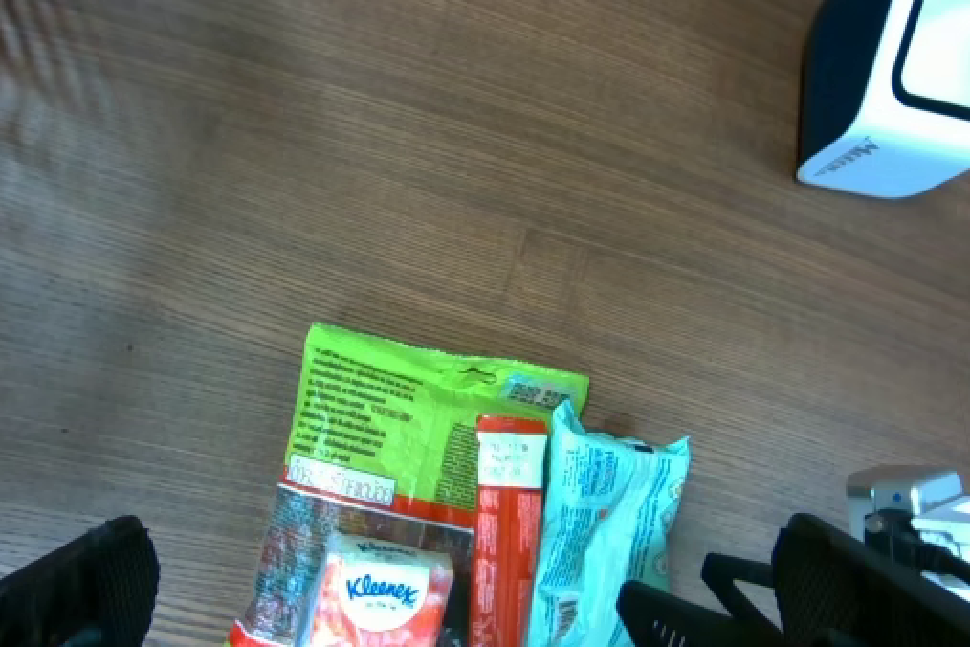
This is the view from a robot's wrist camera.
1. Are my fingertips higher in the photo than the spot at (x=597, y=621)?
Yes.
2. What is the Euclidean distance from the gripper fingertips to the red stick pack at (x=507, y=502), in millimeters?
194 millimeters.
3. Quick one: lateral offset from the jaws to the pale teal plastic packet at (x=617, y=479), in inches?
Right by 3 inches.
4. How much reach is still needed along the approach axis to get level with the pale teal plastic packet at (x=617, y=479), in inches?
6 inches.
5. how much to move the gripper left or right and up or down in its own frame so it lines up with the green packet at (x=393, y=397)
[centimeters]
Left by 3 centimeters, down by 8 centimeters.
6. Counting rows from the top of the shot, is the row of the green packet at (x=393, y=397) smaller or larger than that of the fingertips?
Smaller.
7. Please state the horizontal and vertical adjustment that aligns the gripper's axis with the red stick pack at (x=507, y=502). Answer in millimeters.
Right by 19 millimeters, down by 123 millimeters.
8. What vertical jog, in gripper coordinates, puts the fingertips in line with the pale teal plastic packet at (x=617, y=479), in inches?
Down by 5 inches.
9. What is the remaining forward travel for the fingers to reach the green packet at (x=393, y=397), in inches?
7 inches.
